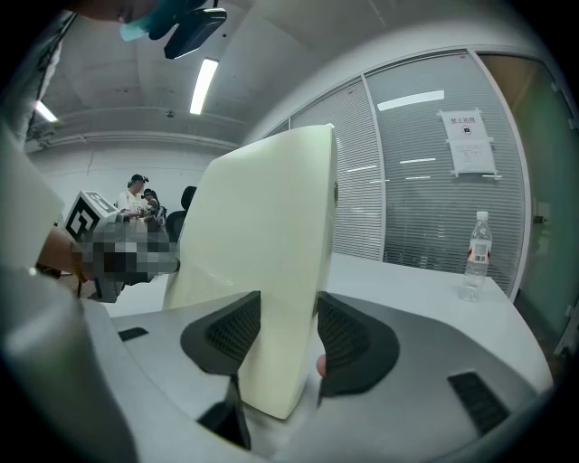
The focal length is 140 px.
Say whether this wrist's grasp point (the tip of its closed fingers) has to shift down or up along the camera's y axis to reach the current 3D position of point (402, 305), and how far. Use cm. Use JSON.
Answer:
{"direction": "down", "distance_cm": 13.1}

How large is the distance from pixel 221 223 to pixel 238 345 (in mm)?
110

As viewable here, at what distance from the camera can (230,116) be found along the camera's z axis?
100.36 inches

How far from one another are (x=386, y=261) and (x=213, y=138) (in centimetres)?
380.3

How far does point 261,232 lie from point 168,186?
3608 mm

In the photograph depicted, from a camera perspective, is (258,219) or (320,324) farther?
(258,219)

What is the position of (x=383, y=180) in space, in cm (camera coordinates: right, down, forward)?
(70.7, -37.3, 90.2)

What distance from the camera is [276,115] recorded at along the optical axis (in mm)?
1839

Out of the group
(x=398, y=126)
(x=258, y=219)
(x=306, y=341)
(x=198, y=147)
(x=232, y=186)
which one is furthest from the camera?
(x=198, y=147)

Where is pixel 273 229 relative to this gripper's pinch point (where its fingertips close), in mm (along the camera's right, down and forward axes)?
(-7, -53, 4)

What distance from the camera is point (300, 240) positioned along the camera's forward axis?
10.2cm

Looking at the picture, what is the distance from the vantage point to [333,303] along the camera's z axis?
7.5 cm

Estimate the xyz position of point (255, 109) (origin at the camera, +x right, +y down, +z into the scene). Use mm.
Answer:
(-758, -2562, 2341)

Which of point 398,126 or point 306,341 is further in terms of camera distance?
point 398,126

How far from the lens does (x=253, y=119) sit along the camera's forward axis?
2.40 meters

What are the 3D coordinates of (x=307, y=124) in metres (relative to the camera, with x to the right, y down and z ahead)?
(0.198, -1.275, 1.422)

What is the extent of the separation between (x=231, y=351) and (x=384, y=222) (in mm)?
1154

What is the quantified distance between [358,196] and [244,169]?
3.743 ft

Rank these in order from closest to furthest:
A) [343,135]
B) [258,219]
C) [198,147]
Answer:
[258,219], [343,135], [198,147]

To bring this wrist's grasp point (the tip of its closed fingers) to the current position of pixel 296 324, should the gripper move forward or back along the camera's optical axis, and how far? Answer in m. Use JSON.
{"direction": "back", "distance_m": 0.019}

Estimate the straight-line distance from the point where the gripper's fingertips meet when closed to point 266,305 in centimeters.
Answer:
1.6

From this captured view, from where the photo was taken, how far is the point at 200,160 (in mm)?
2751

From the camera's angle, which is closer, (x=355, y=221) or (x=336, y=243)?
(x=355, y=221)

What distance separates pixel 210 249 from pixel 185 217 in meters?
0.65

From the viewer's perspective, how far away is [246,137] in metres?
2.66

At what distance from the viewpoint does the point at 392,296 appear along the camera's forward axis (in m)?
0.29

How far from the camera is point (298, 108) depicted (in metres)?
1.44
